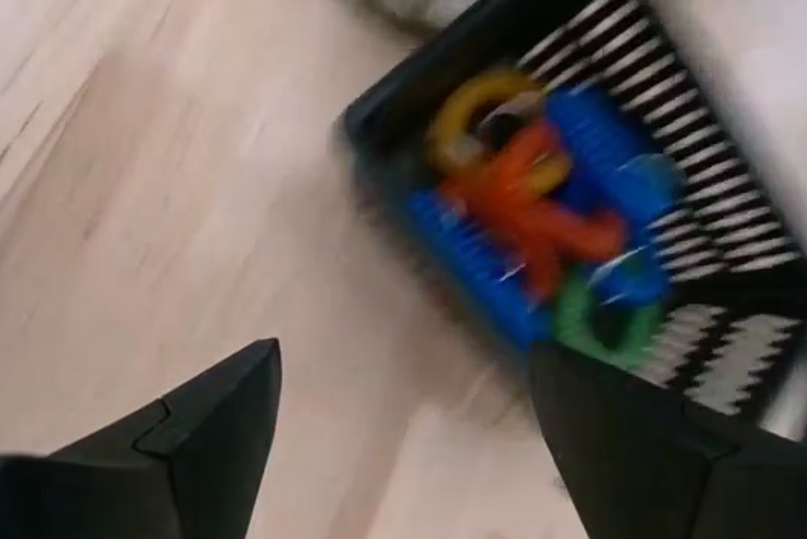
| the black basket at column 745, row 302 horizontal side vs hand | Right |
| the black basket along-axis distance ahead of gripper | 8 cm |
